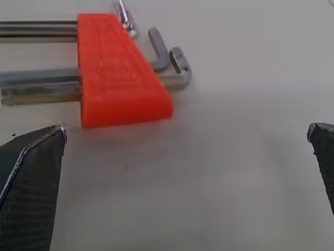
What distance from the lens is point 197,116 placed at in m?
0.140

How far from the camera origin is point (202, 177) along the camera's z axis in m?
0.128

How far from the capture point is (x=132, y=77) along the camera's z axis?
0.401ft

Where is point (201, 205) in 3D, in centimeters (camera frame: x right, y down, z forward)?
(1.1, 2.5, 12.2)

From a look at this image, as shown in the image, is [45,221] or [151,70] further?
[151,70]

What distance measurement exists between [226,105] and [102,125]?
1.99 inches

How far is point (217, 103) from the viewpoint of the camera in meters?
0.145

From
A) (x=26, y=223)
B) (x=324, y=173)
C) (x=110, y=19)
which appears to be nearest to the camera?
(x=26, y=223)

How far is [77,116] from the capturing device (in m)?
0.129

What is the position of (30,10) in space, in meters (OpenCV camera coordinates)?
(-0.056, -0.047, 0.151)

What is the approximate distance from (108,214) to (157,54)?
0.227 ft

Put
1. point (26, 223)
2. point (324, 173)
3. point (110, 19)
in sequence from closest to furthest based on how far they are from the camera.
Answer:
point (26, 223), point (324, 173), point (110, 19)

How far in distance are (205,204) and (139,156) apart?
0.087 feet

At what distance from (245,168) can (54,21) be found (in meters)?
0.091

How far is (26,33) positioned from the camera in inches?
5.48

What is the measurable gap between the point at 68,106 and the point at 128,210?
0.142 ft

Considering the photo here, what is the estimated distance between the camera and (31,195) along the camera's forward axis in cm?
7.4

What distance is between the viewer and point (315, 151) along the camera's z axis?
0.105 m

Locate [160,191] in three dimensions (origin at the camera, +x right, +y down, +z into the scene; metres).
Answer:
(-0.002, 0.021, 0.121)

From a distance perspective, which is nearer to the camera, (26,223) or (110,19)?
(26,223)

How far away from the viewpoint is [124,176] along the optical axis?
0.121m

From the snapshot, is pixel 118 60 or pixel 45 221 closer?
pixel 45 221

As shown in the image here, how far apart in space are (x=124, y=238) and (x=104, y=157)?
0.028 m
